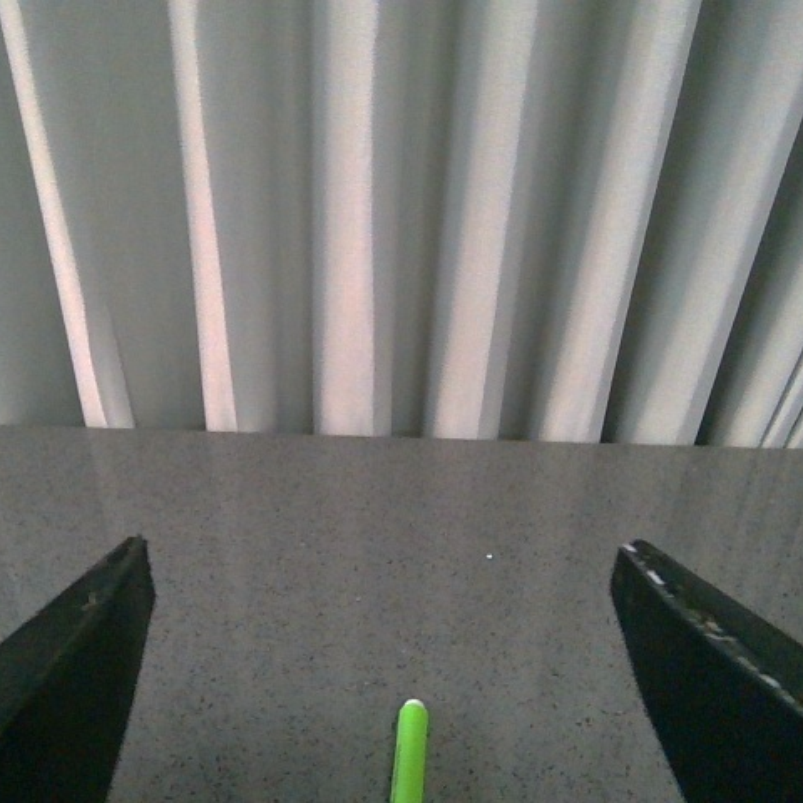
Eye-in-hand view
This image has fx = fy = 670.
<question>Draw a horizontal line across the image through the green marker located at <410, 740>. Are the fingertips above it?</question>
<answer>yes</answer>
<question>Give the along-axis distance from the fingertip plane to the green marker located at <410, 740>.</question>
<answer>14.7 centimeters</answer>
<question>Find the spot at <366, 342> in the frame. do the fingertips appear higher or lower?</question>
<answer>lower</answer>
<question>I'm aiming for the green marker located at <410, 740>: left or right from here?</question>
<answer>right</answer>
